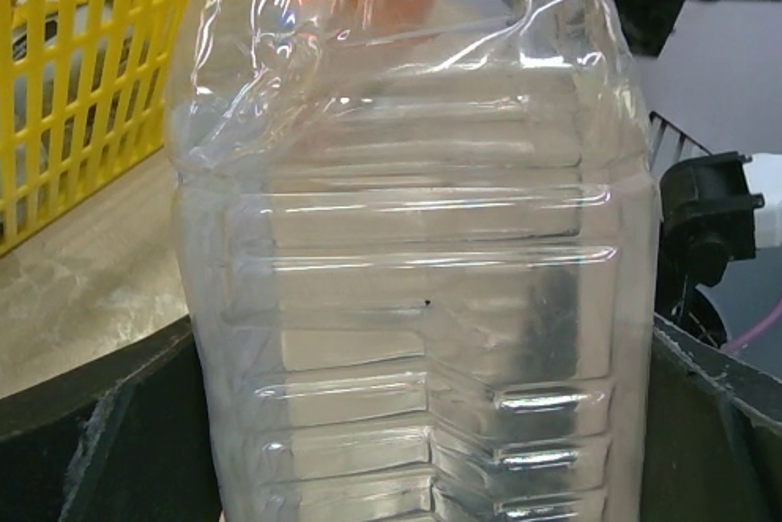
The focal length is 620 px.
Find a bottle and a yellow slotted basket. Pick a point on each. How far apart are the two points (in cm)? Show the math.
Bottle: pixel (418, 212), depth ≈ 9.1 cm
Yellow slotted basket: pixel (71, 0), depth ≈ 25.1 cm
Difference across the image ≈ 17.8 cm
Depth difference = 25.1 − 9.1 = 16.0 cm
Distance = √(difference across the image² + depth difference²) = √(17.8² + 16.0²) = 23.9 cm
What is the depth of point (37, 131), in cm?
29.9
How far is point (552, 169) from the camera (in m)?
0.091
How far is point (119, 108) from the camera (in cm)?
35.3
